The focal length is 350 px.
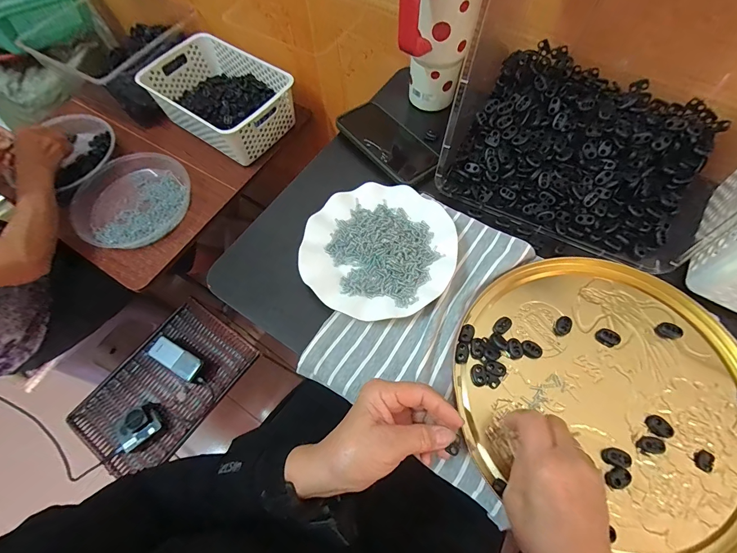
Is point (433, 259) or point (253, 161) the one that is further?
point (253, 161)

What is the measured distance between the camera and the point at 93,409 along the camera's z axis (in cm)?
79.8

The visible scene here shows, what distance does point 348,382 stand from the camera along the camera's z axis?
0.373 m

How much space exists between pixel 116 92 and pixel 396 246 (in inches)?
31.88

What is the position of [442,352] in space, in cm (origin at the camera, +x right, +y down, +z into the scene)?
(8.2, 8.4, 38.3)

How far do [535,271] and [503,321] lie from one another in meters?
0.077

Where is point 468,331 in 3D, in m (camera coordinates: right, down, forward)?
(0.113, 0.062, 0.390)

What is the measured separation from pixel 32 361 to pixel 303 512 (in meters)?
0.866

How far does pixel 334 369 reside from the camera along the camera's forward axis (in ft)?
1.251

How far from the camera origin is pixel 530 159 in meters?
0.427

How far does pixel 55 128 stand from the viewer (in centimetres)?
79.4

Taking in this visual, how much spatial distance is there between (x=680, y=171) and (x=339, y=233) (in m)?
0.405

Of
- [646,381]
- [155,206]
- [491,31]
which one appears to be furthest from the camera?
[155,206]

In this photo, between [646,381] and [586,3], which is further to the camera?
[586,3]

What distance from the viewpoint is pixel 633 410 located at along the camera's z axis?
348mm

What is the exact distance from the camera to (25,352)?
2.464ft

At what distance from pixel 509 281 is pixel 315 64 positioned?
0.633m

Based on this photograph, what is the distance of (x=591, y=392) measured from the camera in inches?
14.10

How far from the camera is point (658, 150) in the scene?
0.398 meters

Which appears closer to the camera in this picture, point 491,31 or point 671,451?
point 671,451

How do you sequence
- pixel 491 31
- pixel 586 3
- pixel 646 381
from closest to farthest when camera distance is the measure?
pixel 646 381 → pixel 586 3 → pixel 491 31

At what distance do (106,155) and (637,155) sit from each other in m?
0.971

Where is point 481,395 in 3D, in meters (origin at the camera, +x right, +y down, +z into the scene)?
(0.118, 0.125, 0.362)
